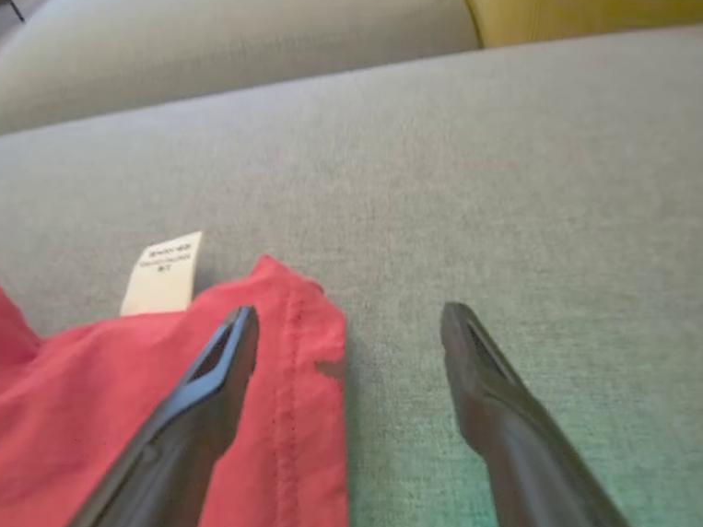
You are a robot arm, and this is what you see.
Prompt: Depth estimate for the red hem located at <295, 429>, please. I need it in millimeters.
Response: 110

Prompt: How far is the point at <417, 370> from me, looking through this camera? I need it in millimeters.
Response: 132

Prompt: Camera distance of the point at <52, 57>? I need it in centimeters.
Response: 47.5

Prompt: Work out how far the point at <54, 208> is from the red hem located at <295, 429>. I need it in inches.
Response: 7.3

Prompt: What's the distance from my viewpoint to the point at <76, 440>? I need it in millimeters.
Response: 119

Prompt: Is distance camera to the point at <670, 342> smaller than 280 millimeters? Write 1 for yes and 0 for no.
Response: 1

